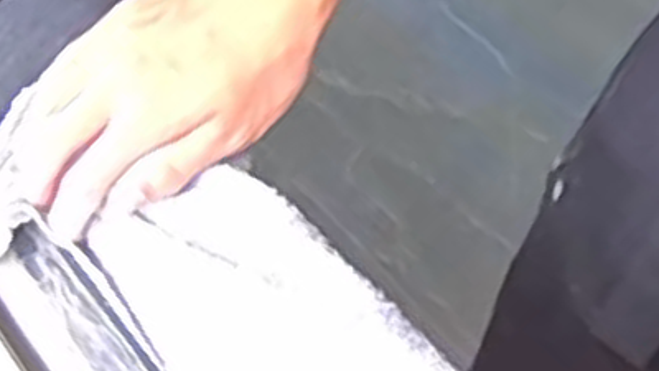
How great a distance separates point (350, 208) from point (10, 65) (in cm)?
97.9

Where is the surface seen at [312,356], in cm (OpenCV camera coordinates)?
(-0.7, 6.7, 44.2)

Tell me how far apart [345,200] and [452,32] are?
307 mm

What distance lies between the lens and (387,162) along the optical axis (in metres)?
1.53

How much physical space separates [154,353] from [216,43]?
5.34 inches

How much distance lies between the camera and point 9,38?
541 mm

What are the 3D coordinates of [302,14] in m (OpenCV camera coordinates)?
(-0.012, -0.073, 0.477)

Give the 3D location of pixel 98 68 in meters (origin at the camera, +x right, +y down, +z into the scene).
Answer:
(-0.103, -0.052, 0.487)

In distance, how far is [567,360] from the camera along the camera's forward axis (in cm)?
61.8

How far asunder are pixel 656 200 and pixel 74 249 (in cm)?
25.8

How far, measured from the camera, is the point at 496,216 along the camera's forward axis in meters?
1.51

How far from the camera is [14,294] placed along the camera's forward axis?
52.7cm

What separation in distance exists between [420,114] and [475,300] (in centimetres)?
29.5

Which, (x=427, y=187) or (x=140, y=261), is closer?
(x=140, y=261)

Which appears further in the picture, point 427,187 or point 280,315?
point 427,187

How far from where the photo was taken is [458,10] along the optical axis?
5.337ft

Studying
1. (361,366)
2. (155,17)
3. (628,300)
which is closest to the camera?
(361,366)

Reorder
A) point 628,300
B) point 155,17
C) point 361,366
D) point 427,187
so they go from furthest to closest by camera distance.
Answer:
1. point 427,187
2. point 628,300
3. point 155,17
4. point 361,366

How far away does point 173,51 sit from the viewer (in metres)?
0.48

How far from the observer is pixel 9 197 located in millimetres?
513

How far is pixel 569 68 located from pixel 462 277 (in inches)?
14.31

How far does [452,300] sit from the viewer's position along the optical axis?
56.20 inches

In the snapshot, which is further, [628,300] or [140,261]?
[628,300]
